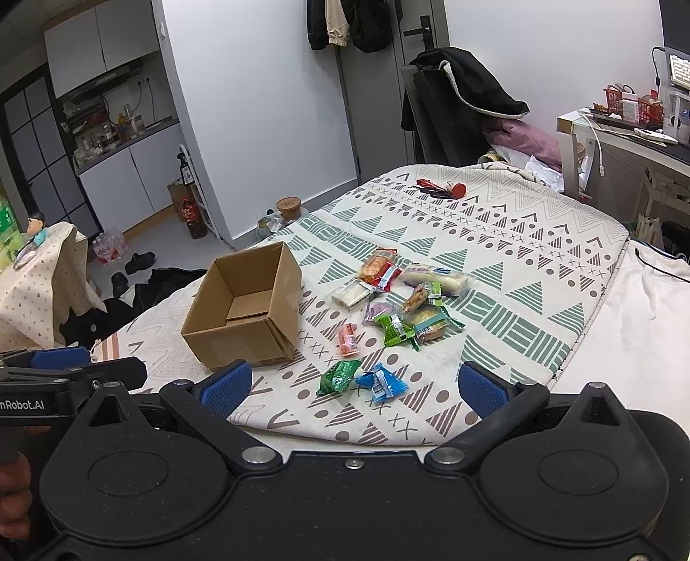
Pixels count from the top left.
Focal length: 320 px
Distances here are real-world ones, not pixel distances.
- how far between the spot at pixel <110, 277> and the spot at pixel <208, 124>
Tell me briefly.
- It comes to 1.31 metres.
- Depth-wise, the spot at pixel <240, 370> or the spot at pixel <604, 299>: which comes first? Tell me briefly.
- The spot at pixel <240, 370> is the nearer one.
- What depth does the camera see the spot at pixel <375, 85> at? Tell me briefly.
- That's 1.49 metres.
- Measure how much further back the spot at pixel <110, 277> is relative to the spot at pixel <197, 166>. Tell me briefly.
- Close to 0.28 metres.
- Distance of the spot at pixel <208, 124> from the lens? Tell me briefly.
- Maybe 1.31 metres.
